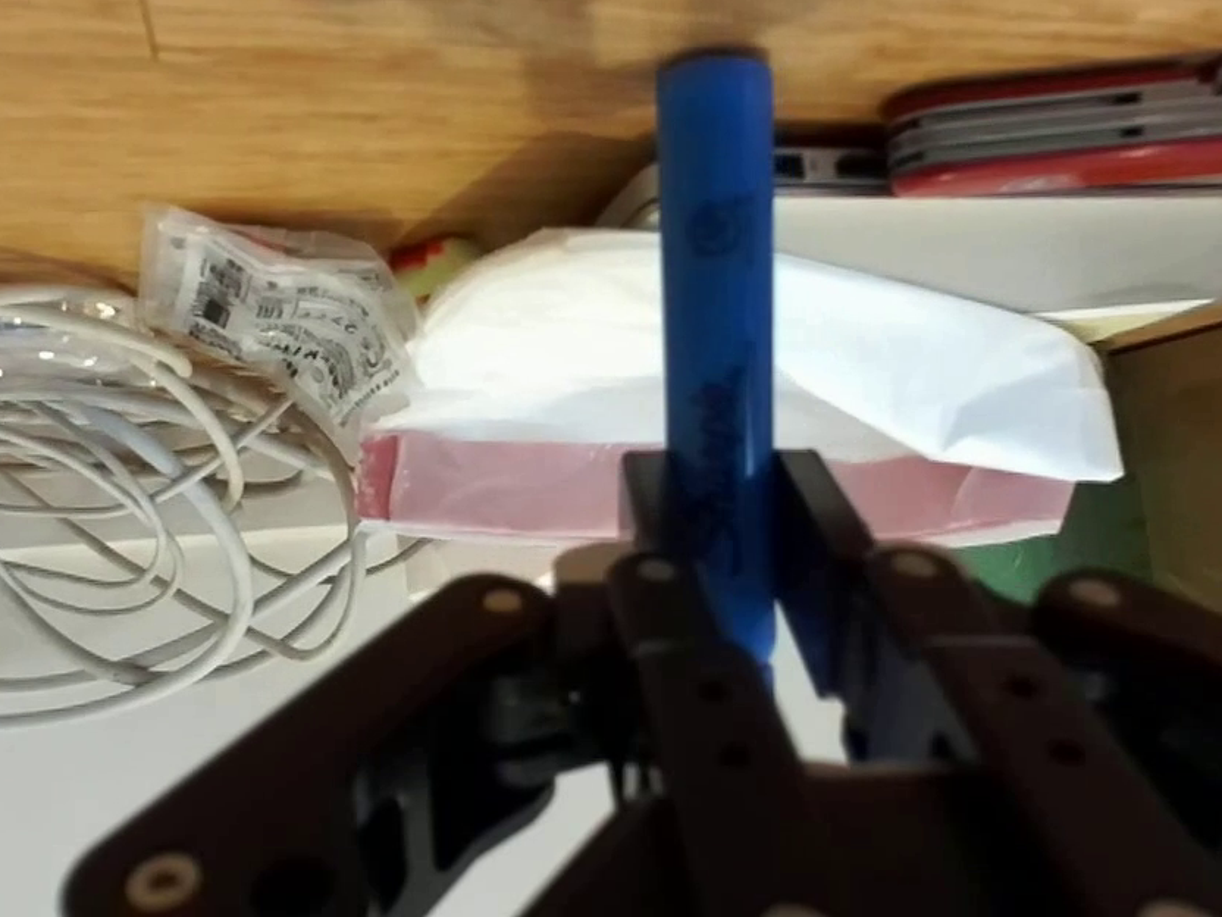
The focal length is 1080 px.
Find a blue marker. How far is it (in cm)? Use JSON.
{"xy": [714, 84], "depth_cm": 15.5}
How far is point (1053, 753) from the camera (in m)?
0.087
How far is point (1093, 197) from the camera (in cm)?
20.2
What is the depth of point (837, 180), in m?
0.191
